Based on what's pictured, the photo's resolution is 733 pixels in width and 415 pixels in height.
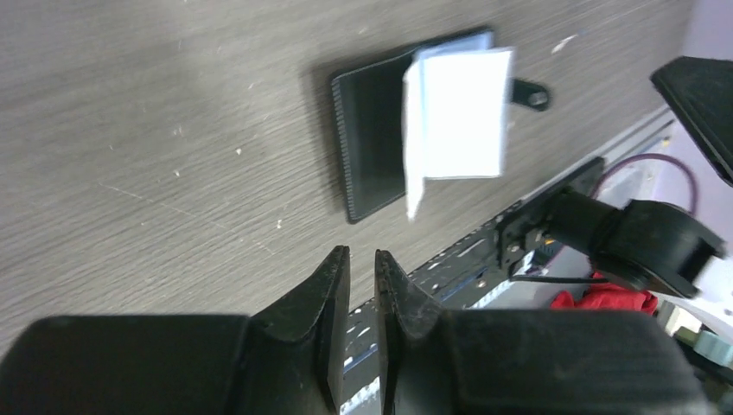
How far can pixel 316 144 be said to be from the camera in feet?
0.784

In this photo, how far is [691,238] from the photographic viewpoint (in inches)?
13.33

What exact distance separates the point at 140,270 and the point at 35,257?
4.6cm

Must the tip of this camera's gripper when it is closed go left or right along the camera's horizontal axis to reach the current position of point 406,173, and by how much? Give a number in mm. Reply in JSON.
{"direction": "right", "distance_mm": 31}

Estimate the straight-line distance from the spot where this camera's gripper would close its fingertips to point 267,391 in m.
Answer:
0.105

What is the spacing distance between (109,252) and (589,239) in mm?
426

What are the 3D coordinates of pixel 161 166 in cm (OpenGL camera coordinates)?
(-10.6, 2.3, -19.2)

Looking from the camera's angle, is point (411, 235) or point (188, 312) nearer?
point (188, 312)

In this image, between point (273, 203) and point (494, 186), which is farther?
point (494, 186)

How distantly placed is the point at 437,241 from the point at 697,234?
0.778 feet

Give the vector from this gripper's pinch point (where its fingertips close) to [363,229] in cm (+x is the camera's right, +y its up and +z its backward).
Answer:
(0.0, 0.3, -14.4)

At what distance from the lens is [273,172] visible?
0.753 feet

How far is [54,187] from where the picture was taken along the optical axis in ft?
0.557

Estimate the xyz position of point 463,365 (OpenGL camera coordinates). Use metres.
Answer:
(0.008, -0.013, -0.032)

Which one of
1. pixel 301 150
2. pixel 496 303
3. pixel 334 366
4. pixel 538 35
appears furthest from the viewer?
pixel 496 303

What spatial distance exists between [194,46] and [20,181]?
0.319ft

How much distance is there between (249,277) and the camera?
251mm

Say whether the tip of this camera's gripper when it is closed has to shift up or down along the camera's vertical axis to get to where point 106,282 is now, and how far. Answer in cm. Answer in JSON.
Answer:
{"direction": "down", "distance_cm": 2.1}

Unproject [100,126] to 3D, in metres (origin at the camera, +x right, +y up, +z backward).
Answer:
(-0.123, 0.038, -0.170)

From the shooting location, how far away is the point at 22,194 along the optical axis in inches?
6.48

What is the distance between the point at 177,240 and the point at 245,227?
3.9 centimetres

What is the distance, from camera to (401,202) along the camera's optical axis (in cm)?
30.5

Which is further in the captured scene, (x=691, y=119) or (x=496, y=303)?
(x=496, y=303)

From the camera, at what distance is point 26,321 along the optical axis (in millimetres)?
185

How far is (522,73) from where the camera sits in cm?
32.5

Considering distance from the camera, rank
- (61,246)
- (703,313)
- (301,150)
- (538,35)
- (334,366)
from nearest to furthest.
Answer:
1. (334,366)
2. (61,246)
3. (301,150)
4. (538,35)
5. (703,313)

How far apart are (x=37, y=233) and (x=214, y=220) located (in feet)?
0.264
